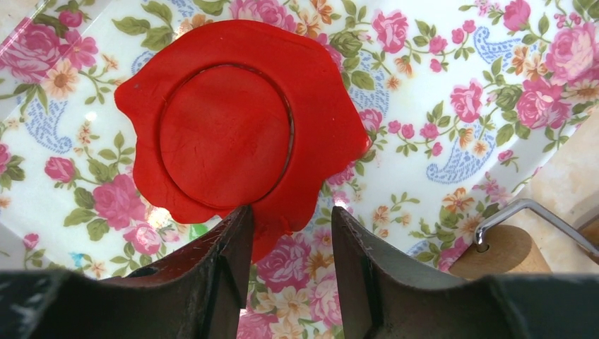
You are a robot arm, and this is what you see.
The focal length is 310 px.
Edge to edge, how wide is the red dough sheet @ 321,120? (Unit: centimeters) 11.0 centimeters
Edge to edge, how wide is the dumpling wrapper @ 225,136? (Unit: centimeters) 11.0 centimeters
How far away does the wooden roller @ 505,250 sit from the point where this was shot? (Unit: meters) Estimated at 0.134 meters.
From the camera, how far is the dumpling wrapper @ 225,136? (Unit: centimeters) Roughly 14.2 centimeters from the viewpoint.
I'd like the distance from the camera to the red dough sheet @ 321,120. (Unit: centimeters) Somewhere near 14.7 centimeters.
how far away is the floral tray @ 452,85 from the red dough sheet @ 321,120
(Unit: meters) Approximately 0.070 meters.
